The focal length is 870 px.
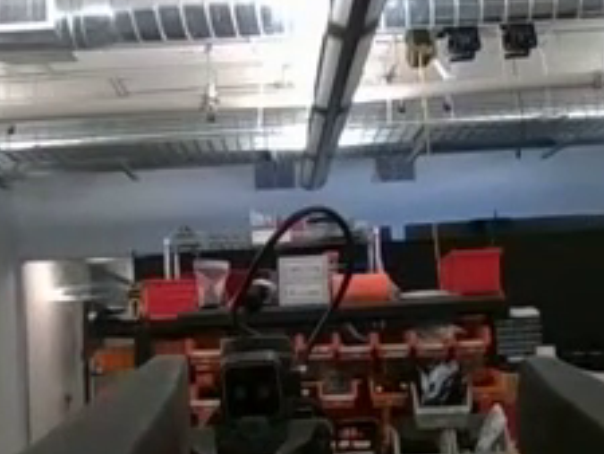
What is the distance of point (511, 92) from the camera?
5104mm

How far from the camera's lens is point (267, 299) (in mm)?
2446

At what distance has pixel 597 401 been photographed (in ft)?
0.293

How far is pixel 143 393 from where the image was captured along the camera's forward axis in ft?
0.298

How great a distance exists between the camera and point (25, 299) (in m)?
5.586

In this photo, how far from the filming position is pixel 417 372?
7.636 ft

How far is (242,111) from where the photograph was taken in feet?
17.230

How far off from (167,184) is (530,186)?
2290 millimetres

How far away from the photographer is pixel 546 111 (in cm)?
514.2

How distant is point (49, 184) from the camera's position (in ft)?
18.693

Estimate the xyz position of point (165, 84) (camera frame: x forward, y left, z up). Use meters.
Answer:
(5.174, 0.829, 0.848)

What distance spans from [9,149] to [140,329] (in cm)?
306.7

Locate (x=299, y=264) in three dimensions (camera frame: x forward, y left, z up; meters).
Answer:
(2.450, 0.013, -0.107)

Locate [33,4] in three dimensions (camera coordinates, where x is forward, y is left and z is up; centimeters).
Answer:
(412.1, 129.7, 106.8)
